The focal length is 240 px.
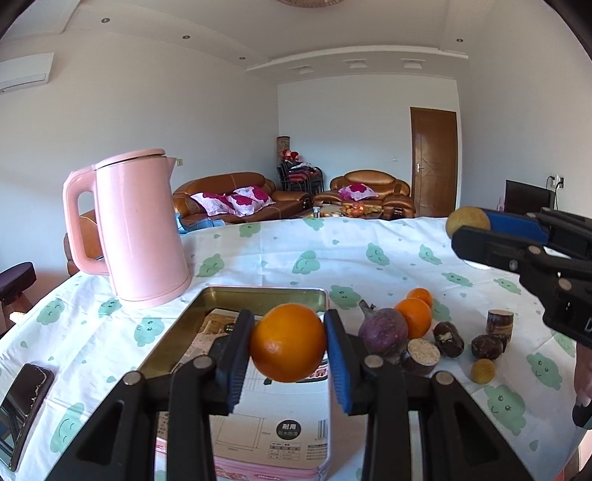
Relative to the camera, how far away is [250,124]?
3.761 m

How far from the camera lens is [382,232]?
19.11 inches

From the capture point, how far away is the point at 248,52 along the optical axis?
2831mm

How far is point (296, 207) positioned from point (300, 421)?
3.253 metres

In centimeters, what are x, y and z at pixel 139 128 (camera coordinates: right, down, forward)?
(-167.8, -125.9, 200.5)

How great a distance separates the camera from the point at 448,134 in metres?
3.335

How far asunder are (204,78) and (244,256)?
3446 millimetres

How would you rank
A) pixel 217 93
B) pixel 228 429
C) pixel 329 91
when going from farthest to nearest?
pixel 329 91, pixel 217 93, pixel 228 429

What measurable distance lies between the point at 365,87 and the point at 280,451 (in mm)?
4817

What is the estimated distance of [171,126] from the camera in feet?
7.867

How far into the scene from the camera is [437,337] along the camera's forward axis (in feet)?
0.644

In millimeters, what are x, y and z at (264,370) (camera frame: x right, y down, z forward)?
(-13, 56, 92)

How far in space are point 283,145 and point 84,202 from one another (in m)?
3.787

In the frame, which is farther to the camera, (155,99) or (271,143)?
(271,143)

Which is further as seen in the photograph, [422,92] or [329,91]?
[329,91]

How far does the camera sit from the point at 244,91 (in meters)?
3.474

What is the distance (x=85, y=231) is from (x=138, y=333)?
4.259 feet

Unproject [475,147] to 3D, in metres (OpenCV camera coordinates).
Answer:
(2.724, -1.460, 2.706)

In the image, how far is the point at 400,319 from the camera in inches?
8.06

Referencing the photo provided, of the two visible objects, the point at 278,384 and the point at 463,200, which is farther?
the point at 463,200

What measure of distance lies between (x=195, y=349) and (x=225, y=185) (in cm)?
299.8

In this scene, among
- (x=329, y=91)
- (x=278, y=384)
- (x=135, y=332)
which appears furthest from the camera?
(x=329, y=91)

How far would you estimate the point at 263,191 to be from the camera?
10.846 ft
